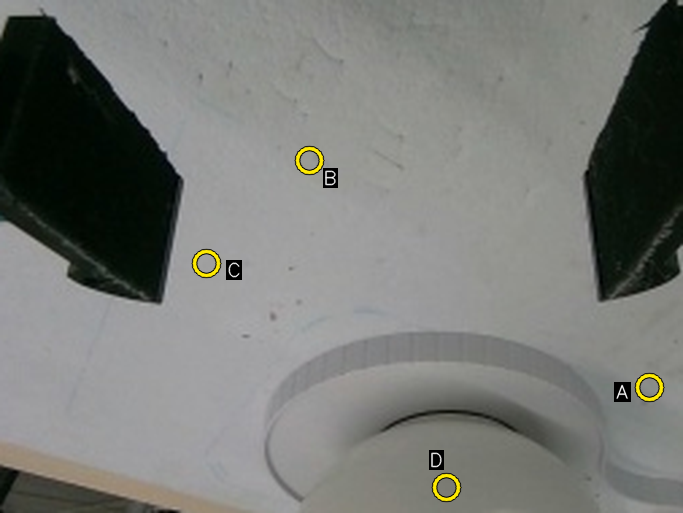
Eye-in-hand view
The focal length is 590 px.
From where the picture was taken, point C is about 22.9 centimeters away.
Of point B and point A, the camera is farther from point A.
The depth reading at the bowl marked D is 20.8 centimeters.
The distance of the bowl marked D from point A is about 11.5 centimeters.
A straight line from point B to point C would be 6.4 centimeters long.
